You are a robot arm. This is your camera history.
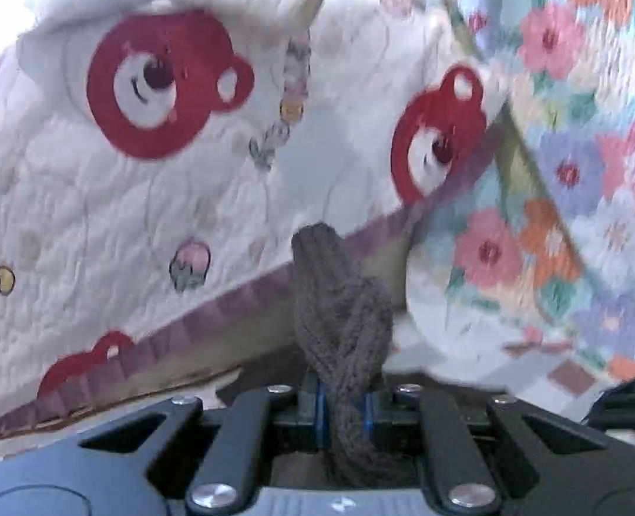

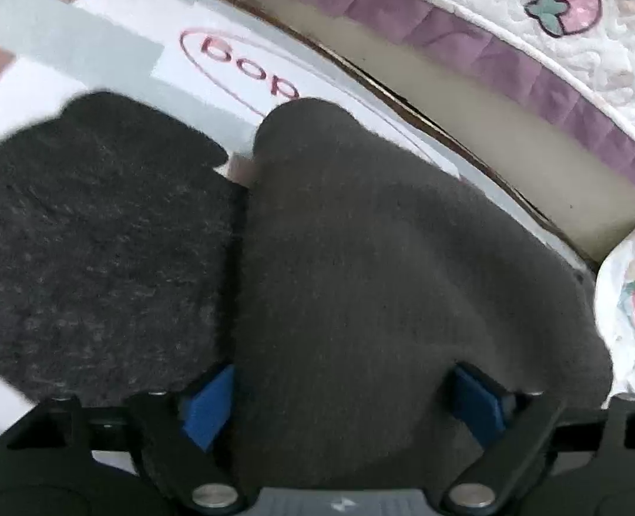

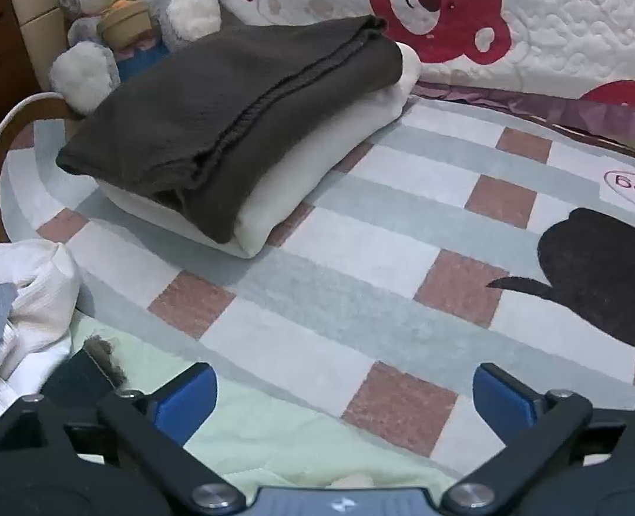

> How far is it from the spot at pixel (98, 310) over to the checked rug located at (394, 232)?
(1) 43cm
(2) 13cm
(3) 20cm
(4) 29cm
(4)
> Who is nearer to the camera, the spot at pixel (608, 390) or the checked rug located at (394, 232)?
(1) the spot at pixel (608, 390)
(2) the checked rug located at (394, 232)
(1)
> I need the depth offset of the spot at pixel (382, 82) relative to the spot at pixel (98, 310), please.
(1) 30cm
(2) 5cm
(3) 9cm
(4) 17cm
(3)
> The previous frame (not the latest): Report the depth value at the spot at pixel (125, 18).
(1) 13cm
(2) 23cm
(2)
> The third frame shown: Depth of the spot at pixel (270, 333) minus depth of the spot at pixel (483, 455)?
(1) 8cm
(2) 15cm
(1)
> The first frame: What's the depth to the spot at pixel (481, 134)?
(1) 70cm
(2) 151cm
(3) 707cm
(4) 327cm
(1)
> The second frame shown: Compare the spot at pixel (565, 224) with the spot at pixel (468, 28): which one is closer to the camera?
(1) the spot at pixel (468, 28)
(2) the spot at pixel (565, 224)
(1)
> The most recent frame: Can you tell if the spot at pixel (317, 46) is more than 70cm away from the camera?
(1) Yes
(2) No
(2)
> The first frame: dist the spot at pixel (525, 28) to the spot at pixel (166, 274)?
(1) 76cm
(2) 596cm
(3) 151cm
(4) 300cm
(1)
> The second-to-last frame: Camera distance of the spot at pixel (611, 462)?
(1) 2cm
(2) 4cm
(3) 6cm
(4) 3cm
(3)
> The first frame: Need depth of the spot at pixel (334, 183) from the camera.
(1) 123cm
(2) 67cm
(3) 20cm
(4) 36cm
(2)
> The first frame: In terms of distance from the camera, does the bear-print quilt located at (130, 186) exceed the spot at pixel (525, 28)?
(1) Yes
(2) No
(2)
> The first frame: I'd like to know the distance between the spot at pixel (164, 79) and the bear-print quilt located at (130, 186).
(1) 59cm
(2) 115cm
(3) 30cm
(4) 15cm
(4)
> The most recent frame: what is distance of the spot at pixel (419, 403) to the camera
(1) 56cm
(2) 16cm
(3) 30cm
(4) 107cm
(3)
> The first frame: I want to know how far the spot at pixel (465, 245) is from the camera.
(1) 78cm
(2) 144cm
(1)
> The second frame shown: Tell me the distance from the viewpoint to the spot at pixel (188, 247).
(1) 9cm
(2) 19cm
(2)
